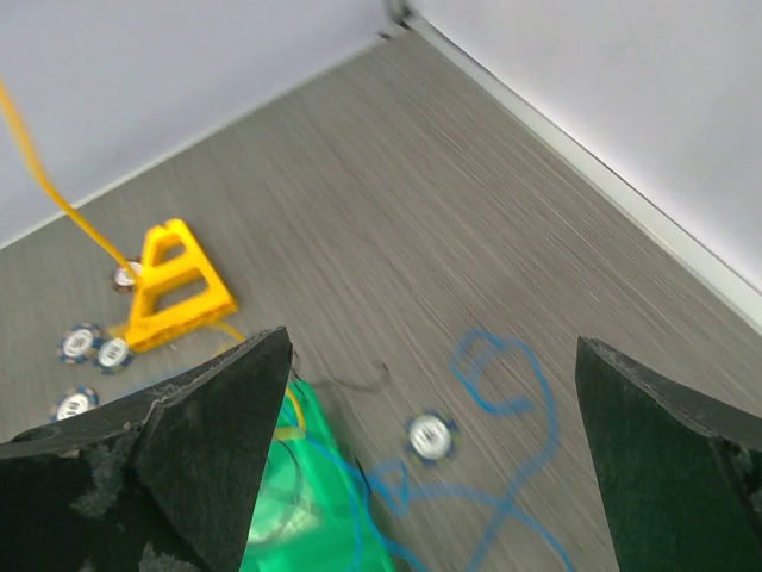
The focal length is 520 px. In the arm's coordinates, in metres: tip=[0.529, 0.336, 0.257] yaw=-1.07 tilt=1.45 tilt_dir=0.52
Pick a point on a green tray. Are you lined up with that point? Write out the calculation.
Green tray: pixel (301, 536)
Going straight down, the gripper lands at: (485, 499)
Error right in the image ≈ -0.122 m
Error up in the image ≈ -0.022 m
Image right, in the arm's axes = (cos(yaw), sin(yaw)) = (cos(-1.07), sin(-1.07)) = (0.480, -0.877)
Image up, in the arm's axes = (-sin(yaw), cos(yaw)) = (0.877, 0.480)
Move = error right · image right + error up · image up = -0.122 · (0.480, -0.877) + (-0.022) · (0.877, 0.480) = (-0.078, 0.096) m
Goal = tip + move = (0.529, 0.336) + (-0.078, 0.096) = (0.451, 0.432) m
Length of the move = √((-0.078)² + 0.096²) = 0.124 m
Lined up (within 0.02 m)? 0.124 ≥ 0.02, so no
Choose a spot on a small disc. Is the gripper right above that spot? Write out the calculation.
Small disc: pixel (85, 396)
Going straight down, the gripper lands at: (485, 499)
Error right in the image ≈ -0.340 m
Error up in the image ≈ 0.091 m
Image right, in the arm's axes = (cos(yaw), sin(yaw)) = (cos(-1.07), sin(-1.07)) = (0.480, -0.877)
Image up, in the arm's axes = (-sin(yaw), cos(yaw)) = (0.877, 0.480)
Move = error right · image right + error up · image up = -0.340 · (0.480, -0.877) + 0.091 · (0.877, 0.480) = (-0.083, 0.342) m
Goal = tip + move = (0.529, 0.336) + (-0.083, 0.342) = (0.446, 0.678) m
Length of the move = √((-0.083)² + 0.342²) = 0.352 m
Lined up (within 0.02 m)? 0.352 ≥ 0.02, so no
